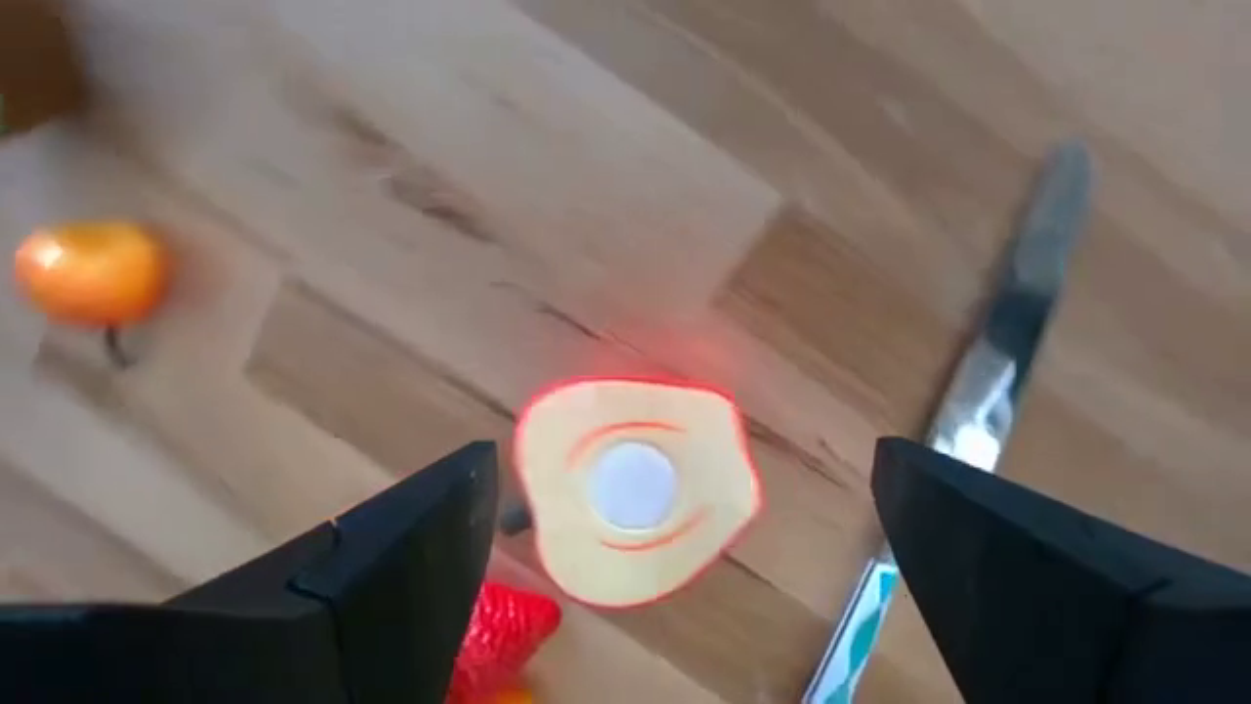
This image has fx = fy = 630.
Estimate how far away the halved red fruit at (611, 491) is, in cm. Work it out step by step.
True size ≈ 5.0 cm
Endpoints: (531, 514), (746, 454)
Apparent size = √((746 − 531)² + (514 − 454)²) = 223 px
Depth = focal length × true size / apparent size = 630 × 5.0 / 223 = 14.1 cm
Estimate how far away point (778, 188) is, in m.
0.14
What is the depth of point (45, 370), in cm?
20.1
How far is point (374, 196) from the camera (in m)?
0.16
